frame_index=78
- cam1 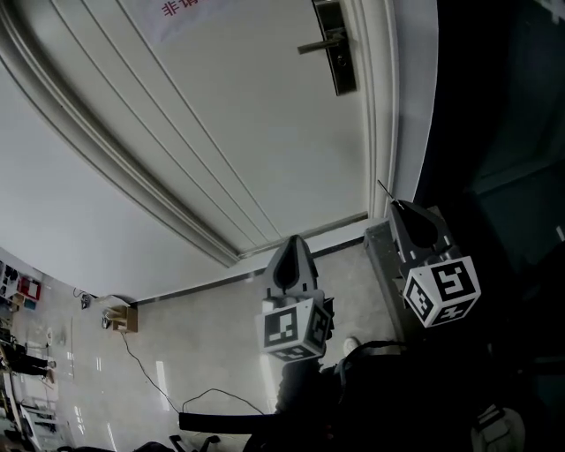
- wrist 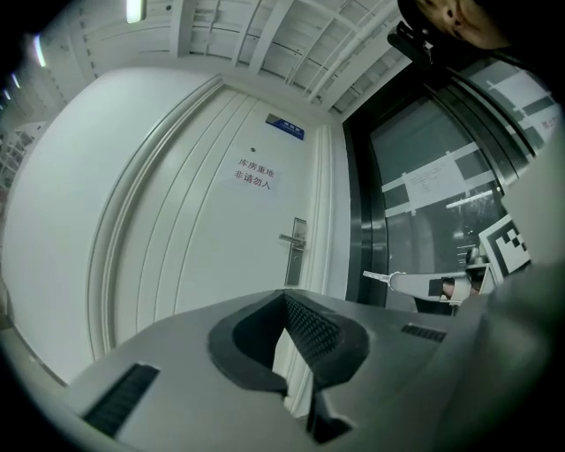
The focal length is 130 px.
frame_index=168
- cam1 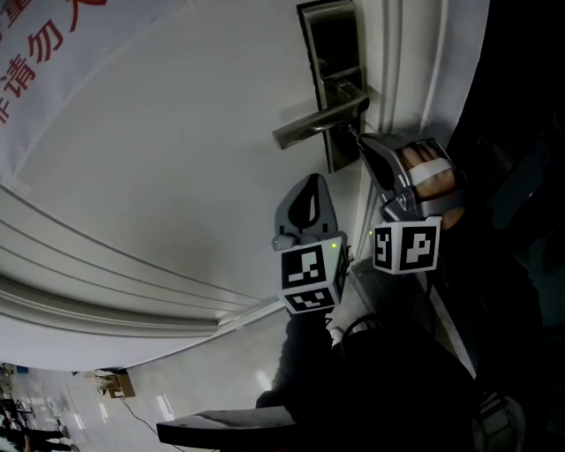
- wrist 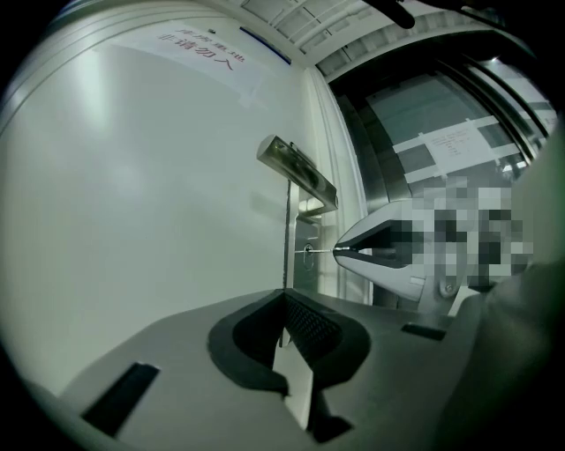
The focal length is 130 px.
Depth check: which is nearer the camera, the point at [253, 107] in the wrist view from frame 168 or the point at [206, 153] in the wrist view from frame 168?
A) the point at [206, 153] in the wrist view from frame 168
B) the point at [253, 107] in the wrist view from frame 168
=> A)
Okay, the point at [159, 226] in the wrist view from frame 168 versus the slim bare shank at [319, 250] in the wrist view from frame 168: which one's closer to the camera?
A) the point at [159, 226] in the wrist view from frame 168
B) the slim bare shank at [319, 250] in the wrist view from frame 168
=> A)
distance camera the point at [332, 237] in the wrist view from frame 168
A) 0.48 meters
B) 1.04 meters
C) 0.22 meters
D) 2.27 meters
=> C)
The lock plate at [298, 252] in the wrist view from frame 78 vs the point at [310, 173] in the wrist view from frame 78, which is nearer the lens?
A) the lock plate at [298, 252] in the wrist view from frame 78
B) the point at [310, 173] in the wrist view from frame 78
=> A)
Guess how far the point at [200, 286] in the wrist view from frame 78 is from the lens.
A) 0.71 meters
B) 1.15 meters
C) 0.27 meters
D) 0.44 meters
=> D)
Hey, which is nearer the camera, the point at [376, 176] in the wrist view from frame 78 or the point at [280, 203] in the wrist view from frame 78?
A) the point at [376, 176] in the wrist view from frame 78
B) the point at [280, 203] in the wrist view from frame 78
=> B)
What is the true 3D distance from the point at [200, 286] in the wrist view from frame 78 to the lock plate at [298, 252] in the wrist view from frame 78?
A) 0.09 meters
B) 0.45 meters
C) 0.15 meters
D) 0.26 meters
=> B)
